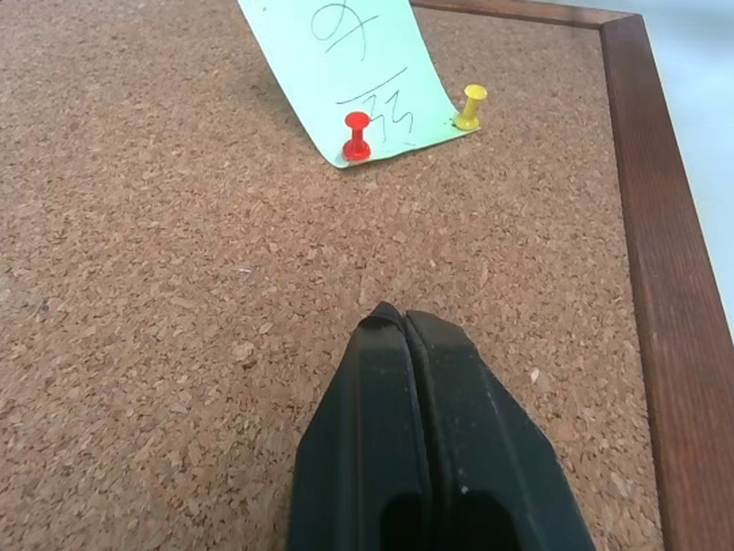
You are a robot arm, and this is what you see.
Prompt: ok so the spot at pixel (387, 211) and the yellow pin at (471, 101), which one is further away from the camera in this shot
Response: The yellow pin at (471, 101) sits farther back.

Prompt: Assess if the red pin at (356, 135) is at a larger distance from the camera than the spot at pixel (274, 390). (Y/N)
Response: Y

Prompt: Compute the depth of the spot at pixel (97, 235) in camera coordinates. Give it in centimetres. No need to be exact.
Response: Around 13 centimetres.

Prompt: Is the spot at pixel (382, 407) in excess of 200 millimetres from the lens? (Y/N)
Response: N

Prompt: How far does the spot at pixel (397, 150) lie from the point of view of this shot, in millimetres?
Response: 160 millimetres, roughly.

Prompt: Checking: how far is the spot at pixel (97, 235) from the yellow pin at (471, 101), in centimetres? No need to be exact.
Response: Approximately 11 centimetres.

